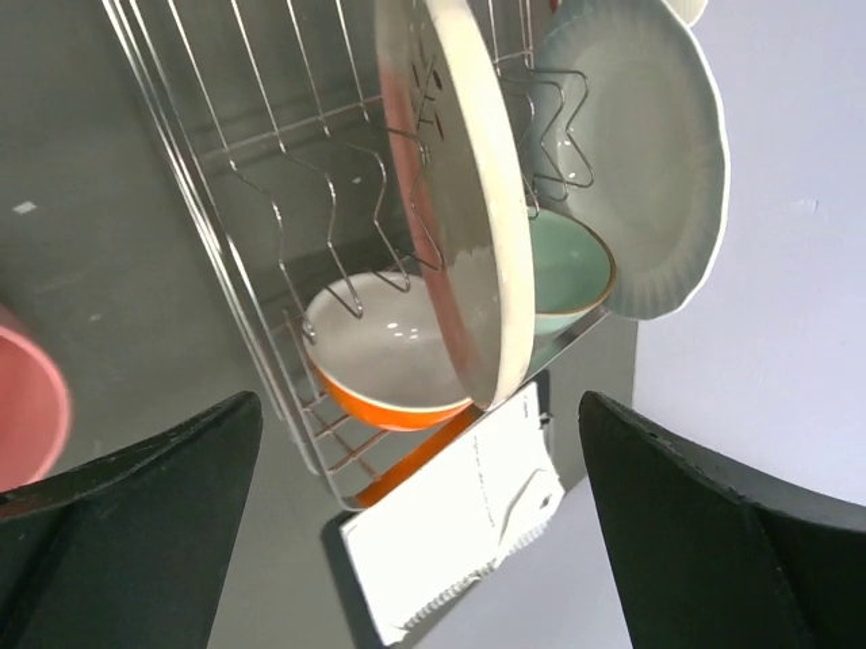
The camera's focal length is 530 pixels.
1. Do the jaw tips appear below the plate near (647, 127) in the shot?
Yes.
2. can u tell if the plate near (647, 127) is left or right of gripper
It's right for the plate near (647, 127).
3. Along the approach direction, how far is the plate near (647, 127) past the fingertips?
That'd be 212 mm.
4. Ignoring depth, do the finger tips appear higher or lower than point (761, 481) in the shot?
The finger tips are higher in the shot.
